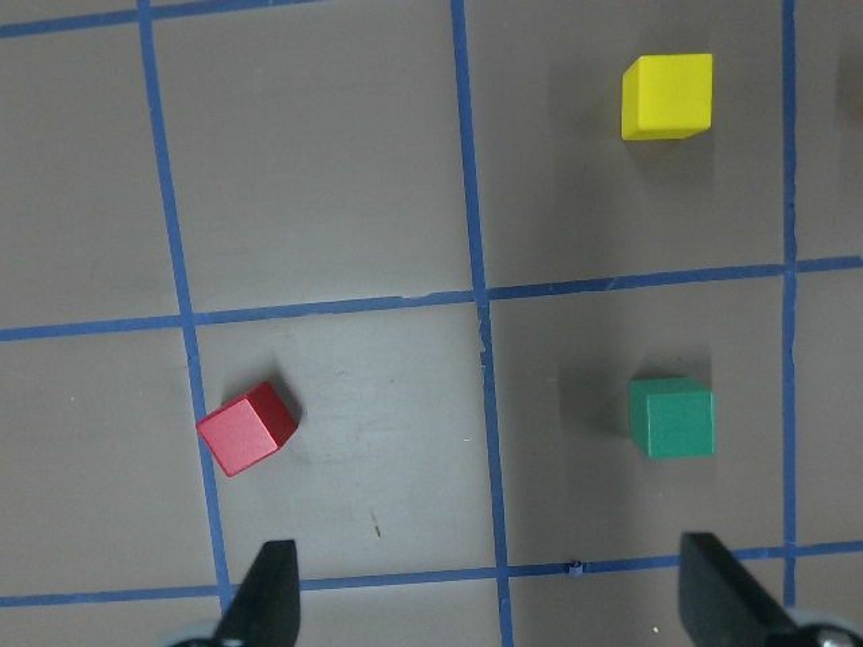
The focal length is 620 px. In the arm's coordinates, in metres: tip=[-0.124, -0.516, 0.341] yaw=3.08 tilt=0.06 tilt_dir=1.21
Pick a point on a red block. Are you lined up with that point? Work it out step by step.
Red block: pixel (252, 425)
Where the gripper would land: (458, 328)
Error right in the picture ≈ -0.156 m
Error up in the picture ≈ -0.067 m
Picture right, in the arm's axes = (cos(yaw), sin(yaw)) = (cos(3.08), sin(3.08)) = (-0.998, 0.062)
Picture up, in the arm's axes = (-sin(yaw), cos(yaw)) = (-0.062, -0.998)
Move = error right × picture right + error up × picture up = -0.156 × (-0.998, 0.062) + (-0.067) × (-0.062, -0.998) = (0.160, 0.057) m
Goal = tip + move = (-0.124, -0.516) + (0.160, 0.057) = (0.036, -0.459) m
Distance to move = √(0.160² + 0.057²) = 0.170 m
Lined up (within 0.02 m)? 0.170 ≥ 0.02, so no
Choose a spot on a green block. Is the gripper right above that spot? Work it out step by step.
Green block: pixel (672, 407)
Where the gripper would land: (458, 328)
Error right in the picture ≈ 0.156 m
Error up in the picture ≈ -0.053 m
Picture right, in the arm's axes = (cos(yaw), sin(yaw)) = (cos(3.08), sin(3.08)) = (-0.998, 0.062)
Picture up, in the arm's axes = (-sin(yaw), cos(yaw)) = (-0.062, -0.998)
Move = error right × picture right + error up × picture up = 0.156 × (-0.998, 0.062) + (-0.053) × (-0.062, -0.998) = (-0.152, 0.063) m
Goal = tip + move = (-0.124, -0.516) + (-0.152, 0.063) = (-0.276, -0.453) m
Distance to move = √((-0.152)² + 0.063²) = 0.165 m
Lined up (within 0.02 m)? 0.165 ≥ 0.02, so no
